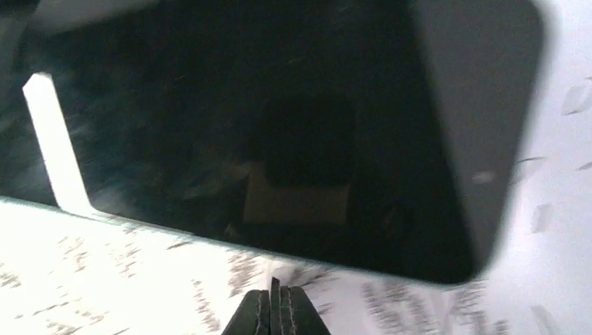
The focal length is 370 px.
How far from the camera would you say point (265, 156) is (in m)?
0.095

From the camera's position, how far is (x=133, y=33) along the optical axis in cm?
9.2

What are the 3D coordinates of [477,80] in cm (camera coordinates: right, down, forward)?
(4.5, -2.2, 9.6)

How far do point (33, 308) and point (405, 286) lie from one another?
0.338 ft

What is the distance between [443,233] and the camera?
98mm

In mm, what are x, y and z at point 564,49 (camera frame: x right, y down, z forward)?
(66, -29, 96)

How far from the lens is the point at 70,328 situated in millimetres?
98

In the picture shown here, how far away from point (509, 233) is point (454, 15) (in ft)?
0.188

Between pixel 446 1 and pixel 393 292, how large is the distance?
7.5 centimetres

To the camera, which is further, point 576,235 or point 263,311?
point 576,235

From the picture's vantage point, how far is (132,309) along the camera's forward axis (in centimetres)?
9.8

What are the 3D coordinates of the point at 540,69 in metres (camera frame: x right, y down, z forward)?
(0.060, -0.024, 0.096)

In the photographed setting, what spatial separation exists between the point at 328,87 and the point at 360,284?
5.3cm

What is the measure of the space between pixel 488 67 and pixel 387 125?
0.028 m

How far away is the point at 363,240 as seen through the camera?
0.320 feet

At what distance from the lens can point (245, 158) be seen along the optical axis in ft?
0.311

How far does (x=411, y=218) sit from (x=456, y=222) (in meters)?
0.012

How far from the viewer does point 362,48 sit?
94mm

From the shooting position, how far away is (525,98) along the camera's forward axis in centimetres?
9.6
